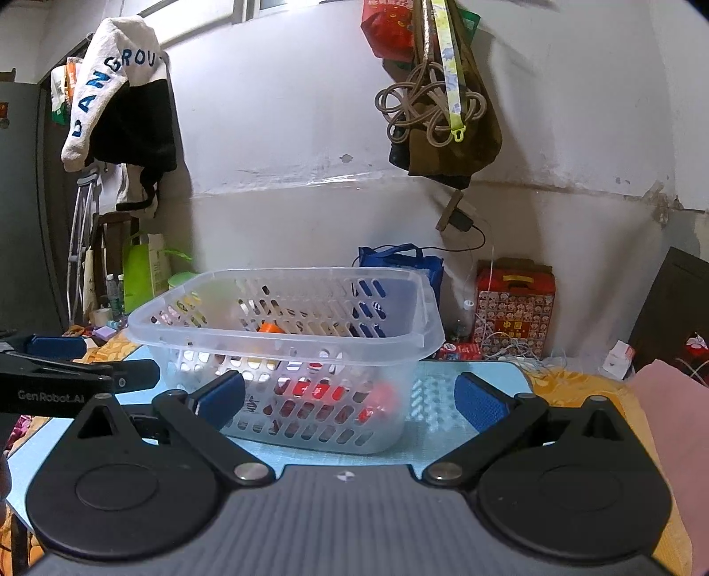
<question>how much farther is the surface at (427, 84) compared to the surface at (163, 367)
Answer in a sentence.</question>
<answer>How much farther the surface at (427, 84) is than the surface at (163, 367) from the camera: 368 millimetres.</answer>
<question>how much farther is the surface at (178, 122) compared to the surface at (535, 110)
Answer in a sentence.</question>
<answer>How much farther the surface at (178, 122) is than the surface at (535, 110) from the camera: 264 millimetres.</answer>
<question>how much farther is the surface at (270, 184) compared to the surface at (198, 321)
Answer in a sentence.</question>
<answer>How much farther the surface at (270, 184) is than the surface at (198, 321) from the camera: 676 millimetres.</answer>
